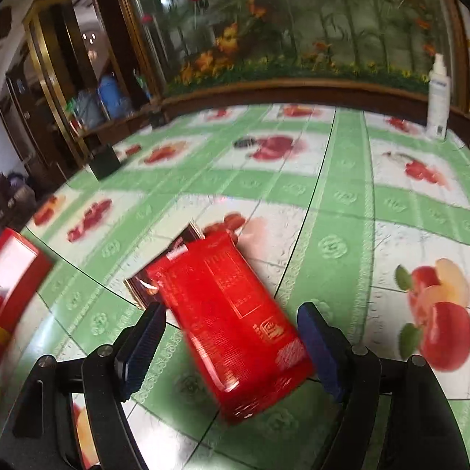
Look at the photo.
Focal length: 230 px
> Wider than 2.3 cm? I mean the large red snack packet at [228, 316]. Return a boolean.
True
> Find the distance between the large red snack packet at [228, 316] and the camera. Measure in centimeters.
Estimated at 11.6 cm.
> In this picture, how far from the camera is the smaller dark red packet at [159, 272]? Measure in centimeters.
Close to 14.3 cm.
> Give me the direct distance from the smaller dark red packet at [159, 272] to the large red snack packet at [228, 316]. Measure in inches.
My estimate is 2.2 in.
